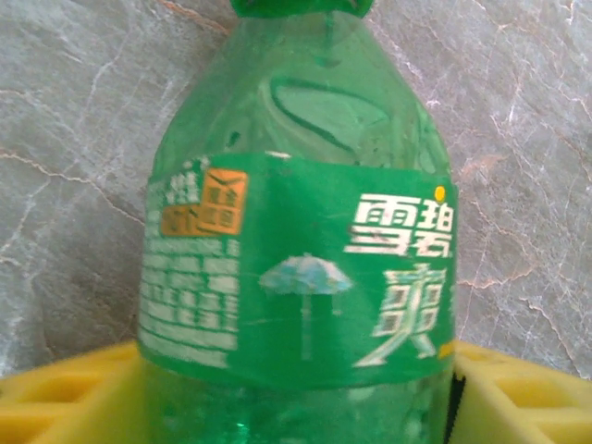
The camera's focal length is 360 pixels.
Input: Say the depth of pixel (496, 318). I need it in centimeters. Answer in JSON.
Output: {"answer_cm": 14.4}
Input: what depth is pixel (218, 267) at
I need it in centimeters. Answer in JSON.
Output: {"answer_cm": 6.0}
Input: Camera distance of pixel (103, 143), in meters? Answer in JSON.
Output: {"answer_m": 0.090}
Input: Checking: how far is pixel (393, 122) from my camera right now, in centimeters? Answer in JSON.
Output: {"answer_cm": 6.8}
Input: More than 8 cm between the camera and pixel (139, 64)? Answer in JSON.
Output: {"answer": true}
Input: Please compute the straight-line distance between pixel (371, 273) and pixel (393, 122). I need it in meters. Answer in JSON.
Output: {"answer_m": 0.029}
